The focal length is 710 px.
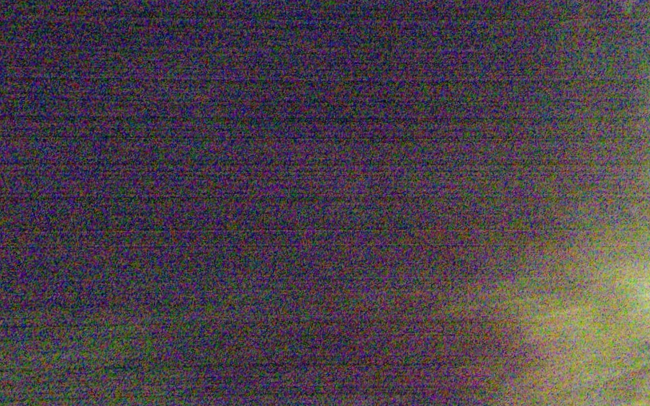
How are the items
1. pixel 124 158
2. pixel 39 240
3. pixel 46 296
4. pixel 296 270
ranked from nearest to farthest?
1. pixel 46 296
2. pixel 39 240
3. pixel 296 270
4. pixel 124 158

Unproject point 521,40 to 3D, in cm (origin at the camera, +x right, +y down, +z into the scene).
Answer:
(248, -197, 876)

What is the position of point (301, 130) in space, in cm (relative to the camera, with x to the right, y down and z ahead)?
(-22, -70, 720)

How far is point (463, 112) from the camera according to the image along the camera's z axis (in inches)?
367

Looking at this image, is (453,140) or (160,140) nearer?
(160,140)

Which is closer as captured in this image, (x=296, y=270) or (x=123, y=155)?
(x=296, y=270)

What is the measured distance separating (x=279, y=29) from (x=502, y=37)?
3.12 meters

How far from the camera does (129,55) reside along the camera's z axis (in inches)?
275

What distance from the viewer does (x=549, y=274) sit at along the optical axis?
5.74 metres

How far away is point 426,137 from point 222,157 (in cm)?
289

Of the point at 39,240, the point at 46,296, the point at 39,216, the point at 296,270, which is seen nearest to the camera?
the point at 46,296

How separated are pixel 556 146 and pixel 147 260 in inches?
222

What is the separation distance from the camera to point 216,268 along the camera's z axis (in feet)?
15.9

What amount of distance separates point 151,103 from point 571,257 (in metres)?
3.86

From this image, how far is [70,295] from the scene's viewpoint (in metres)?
4.14

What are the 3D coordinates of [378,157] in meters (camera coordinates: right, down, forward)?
(0.53, -0.43, 6.90)

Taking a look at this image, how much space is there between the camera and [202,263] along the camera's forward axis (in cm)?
497

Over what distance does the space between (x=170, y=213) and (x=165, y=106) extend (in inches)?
57.3

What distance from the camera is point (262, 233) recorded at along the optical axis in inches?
216

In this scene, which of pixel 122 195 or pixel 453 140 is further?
pixel 453 140

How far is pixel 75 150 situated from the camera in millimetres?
5586

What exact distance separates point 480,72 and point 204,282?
18.6 feet

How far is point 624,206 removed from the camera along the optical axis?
324 inches
